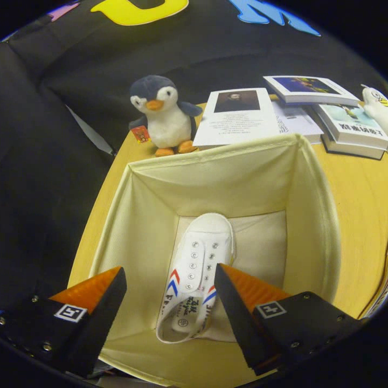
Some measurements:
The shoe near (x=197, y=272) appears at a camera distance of 22.4 centimetres.
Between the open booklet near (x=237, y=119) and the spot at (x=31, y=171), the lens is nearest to the open booklet near (x=237, y=119).
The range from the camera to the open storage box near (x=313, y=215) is 13.0 centimetres.
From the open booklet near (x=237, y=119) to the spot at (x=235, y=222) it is 23.6 centimetres.
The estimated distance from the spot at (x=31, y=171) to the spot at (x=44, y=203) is 17.9 centimetres.
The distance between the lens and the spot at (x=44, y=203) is 57.8 centimetres.
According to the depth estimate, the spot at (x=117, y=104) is 64.6 centimetres from the camera.
